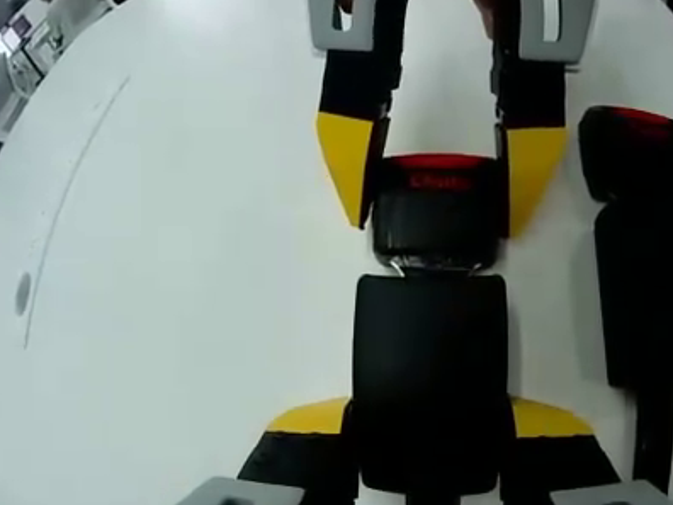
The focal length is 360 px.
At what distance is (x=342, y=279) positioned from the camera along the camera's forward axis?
6.07 inches

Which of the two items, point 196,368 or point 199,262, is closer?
point 196,368

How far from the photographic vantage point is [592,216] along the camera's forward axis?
130mm

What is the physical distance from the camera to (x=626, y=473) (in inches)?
3.41

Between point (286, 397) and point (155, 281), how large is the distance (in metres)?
0.102

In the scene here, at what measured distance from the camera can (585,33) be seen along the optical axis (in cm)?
7.9

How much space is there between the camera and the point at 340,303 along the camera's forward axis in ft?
0.494

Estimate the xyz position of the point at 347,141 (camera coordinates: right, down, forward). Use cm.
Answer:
(0.3, -3.9, 12.6)

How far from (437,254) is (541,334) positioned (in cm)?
5.3

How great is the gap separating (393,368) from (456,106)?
0.466 ft

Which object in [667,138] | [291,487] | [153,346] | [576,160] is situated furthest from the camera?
[153,346]

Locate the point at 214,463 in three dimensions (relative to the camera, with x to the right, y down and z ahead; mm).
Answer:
(-62, 95, 139)

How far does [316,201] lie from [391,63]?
0.256 feet

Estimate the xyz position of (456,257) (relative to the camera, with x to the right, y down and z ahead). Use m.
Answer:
(0.042, 0.002, 0.123)

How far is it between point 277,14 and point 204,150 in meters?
0.159

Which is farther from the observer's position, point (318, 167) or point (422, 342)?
point (318, 167)

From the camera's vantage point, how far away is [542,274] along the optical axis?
128 mm

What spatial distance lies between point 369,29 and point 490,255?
0.303ft

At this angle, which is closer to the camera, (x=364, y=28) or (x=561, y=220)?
(x=364, y=28)

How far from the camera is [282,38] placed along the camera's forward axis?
249 mm

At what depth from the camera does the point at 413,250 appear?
0.415ft

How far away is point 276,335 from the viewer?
154 millimetres

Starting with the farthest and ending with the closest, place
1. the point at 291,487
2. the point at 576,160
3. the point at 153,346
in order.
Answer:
the point at 153,346
the point at 576,160
the point at 291,487
